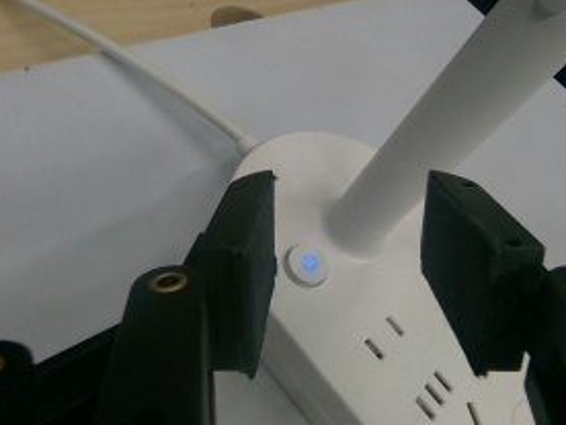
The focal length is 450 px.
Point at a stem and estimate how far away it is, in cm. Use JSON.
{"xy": [409, 169], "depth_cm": 13.5}
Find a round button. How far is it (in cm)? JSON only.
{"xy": [308, 263], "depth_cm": 15.5}
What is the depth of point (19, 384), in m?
0.052
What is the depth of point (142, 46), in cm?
23.3
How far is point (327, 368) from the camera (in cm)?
13.9
